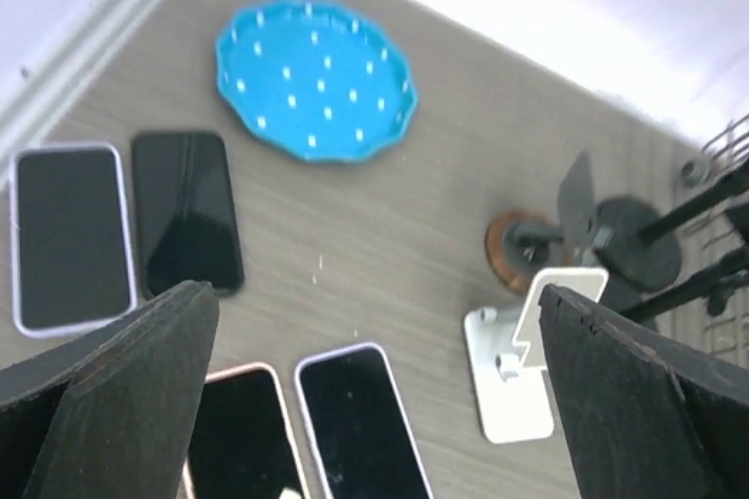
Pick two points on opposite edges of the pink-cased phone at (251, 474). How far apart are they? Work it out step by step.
Physical span: about 7.0 cm
Endpoints: (192, 491), (296, 463)
Apparent span = sqrt((296 - 192)^2 + (491 - 463)^2) = 108 px
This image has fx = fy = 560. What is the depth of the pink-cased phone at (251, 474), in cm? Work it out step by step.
Distance from the camera = focal length * physical span / apparent span = 560 * 7.0 / 108 = 36.3 cm
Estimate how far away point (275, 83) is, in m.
0.523
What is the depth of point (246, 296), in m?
0.436
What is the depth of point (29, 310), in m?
0.372
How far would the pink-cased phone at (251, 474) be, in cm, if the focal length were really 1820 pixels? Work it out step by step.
Distance from the camera = focal length * physical span / apparent span = 1820 * 7.0 / 108 = 118.0 cm
